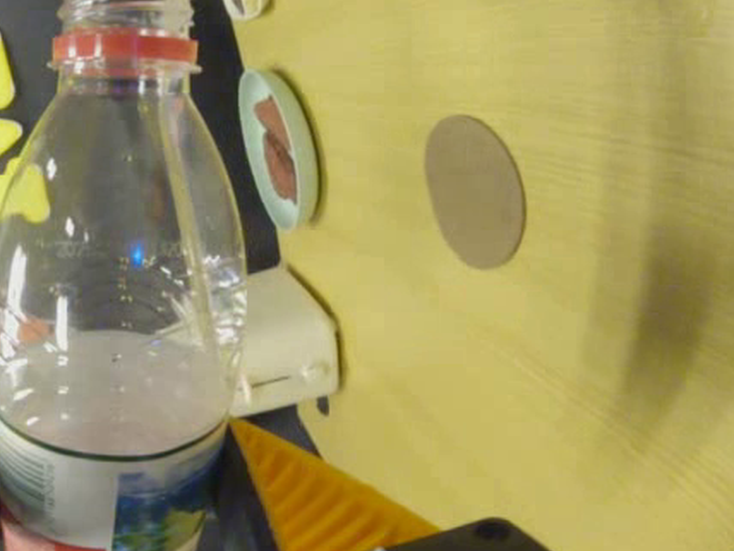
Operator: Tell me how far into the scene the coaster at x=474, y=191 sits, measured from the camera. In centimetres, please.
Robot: 33.2 centimeters.
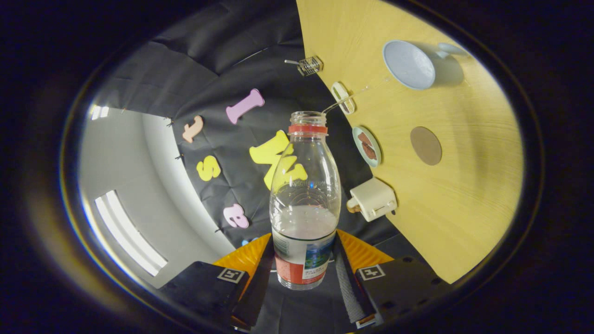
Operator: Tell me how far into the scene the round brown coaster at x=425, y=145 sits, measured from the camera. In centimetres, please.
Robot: 24.1 centimeters.
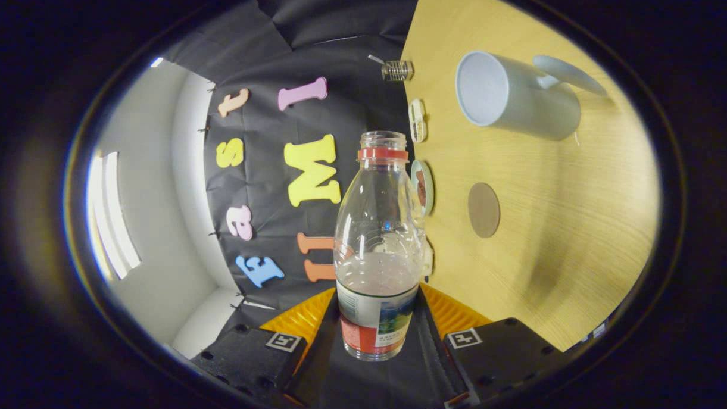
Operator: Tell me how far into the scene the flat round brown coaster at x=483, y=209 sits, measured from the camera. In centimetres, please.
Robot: 26.7 centimeters.
